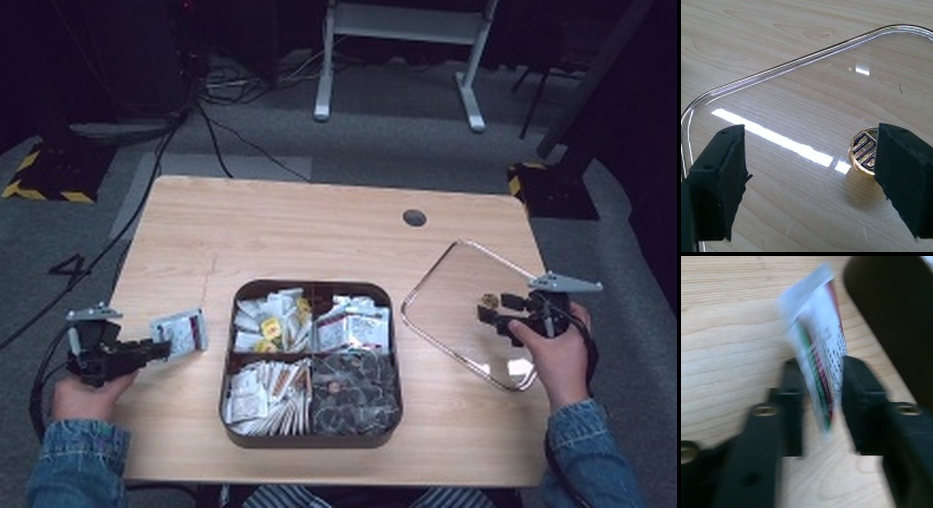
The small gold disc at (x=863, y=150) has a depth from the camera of 14.8 cm.
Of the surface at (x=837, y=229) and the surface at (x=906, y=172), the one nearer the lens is the surface at (x=906, y=172).
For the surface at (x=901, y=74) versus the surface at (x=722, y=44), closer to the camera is the surface at (x=901, y=74).
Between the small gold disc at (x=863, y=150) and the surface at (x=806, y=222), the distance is 5.7 cm.
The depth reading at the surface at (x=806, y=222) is 15.4 cm.
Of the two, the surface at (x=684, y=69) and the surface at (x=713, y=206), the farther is the surface at (x=684, y=69).
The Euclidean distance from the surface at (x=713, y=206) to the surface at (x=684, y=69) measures 21.6 cm.
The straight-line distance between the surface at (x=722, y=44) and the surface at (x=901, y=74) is 18.4 cm.
